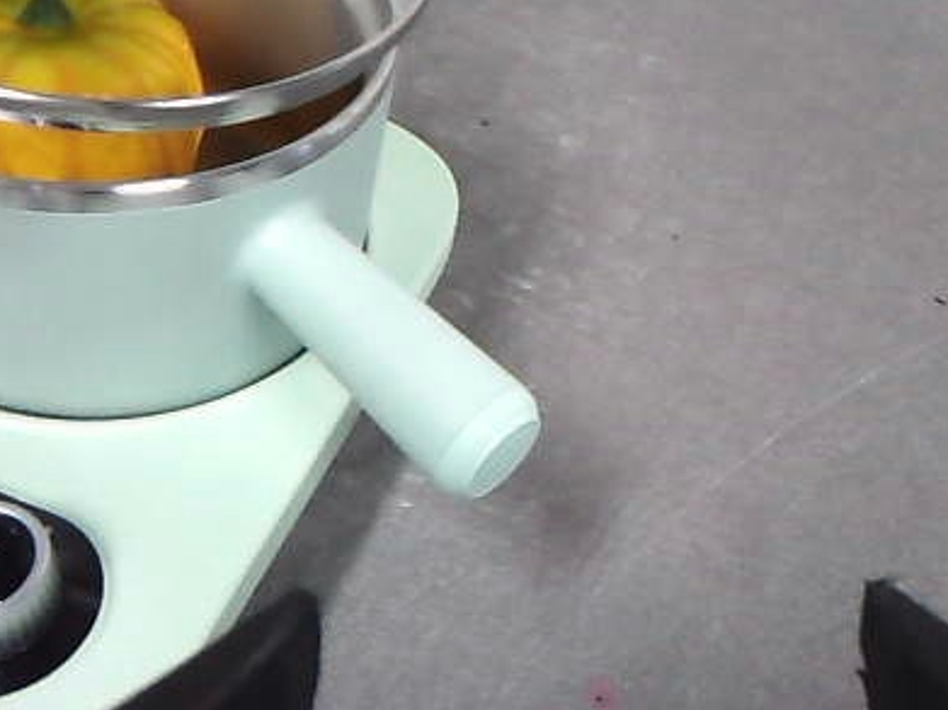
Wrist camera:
> Tell me which way, left or right, the TCP should go for the yellow pumpkin.
left
> Forward distance along the approach axis, fingertips to the yellow pumpkin? [cm]
about 22.3 cm
> Going by the picture from the wrist, should the gripper shift up or shift down to point at the yellow pumpkin?
up
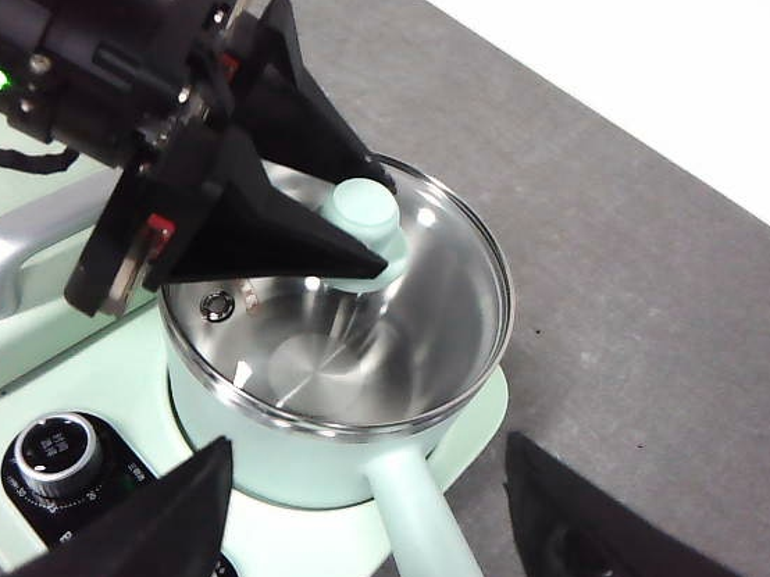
> Tell me which way, left or right, the TCP should go for the lid @ (334, 359).
left
> Forward distance along the approach axis, fingertips to the lid @ (334, 359)? [cm]
about 21.4 cm
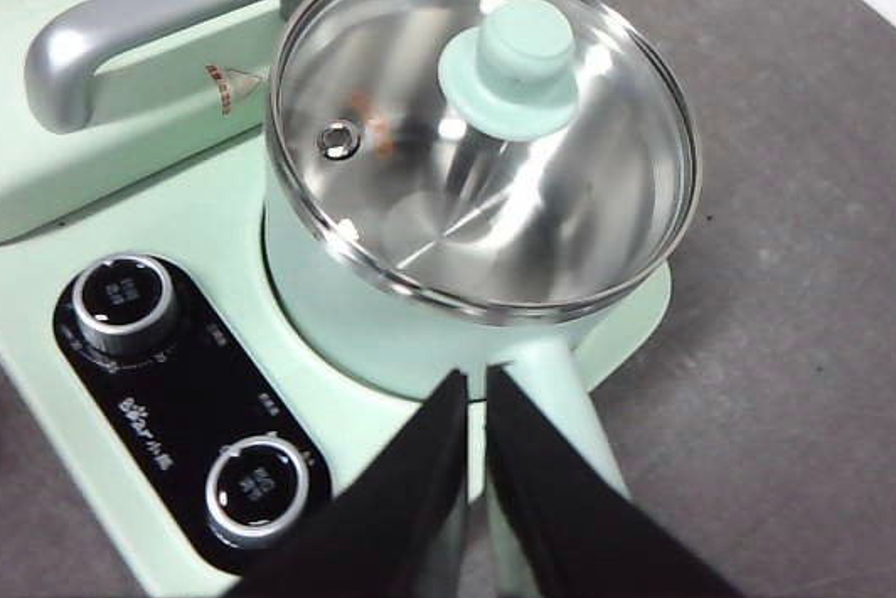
> Tell me which way, left or right, the TCP should go for the lid @ (443, 184).
left
> Forward distance along the approach axis, fingertips to the lid @ (443, 184)? [cm]
about 21.3 cm
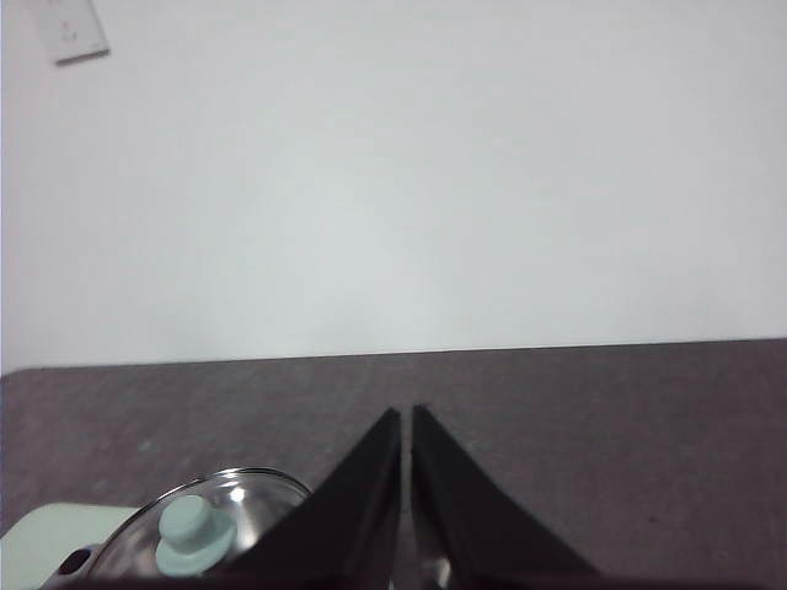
> Tell me which way, left or right, the TCP should go for the lid @ (203, 523).
left
> Forward distance along the approach axis, fingertips to the lid @ (203, 523)? [cm]
about 15.5 cm
